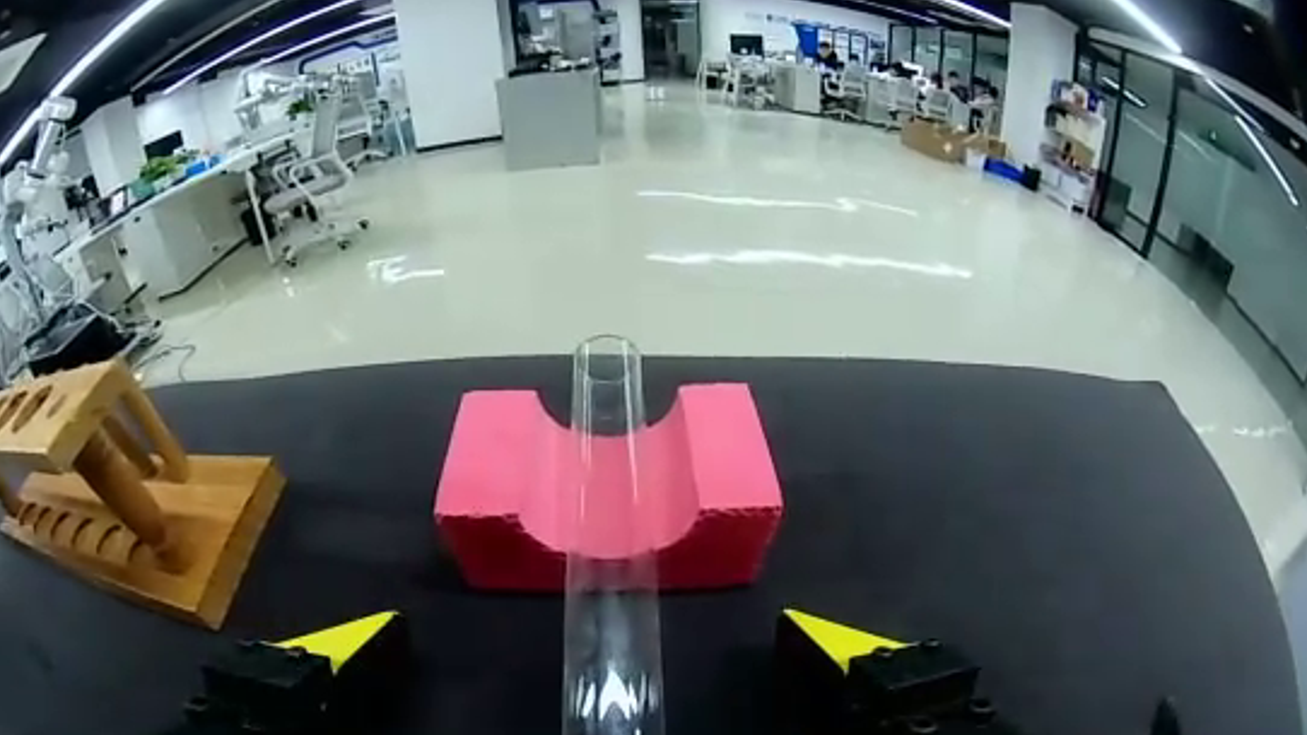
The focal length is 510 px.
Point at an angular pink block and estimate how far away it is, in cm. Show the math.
Location: (531, 492)
Edge pixels: (439, 489), (777, 484)
Apparent size = sqrt((777 - 439)**2 + (489 - 484)**2) = 338 px
Actual size ~ 7.9 cm
Depth = focal length * actual size / apparent size = 510 * 7.9 / 338 = 11.9 cm
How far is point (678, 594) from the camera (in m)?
0.13
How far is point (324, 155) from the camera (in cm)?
230.5
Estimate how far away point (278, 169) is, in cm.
235.5
